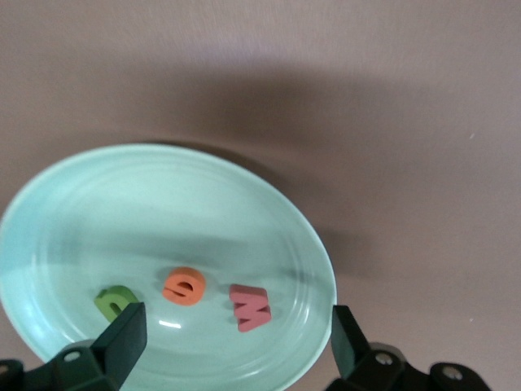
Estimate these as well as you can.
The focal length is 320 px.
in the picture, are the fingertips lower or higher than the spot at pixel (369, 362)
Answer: higher
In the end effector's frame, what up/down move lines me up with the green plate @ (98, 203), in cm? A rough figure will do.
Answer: 5 up
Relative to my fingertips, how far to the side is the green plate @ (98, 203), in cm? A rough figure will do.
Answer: 8 left
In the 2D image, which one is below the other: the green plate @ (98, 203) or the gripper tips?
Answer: the gripper tips
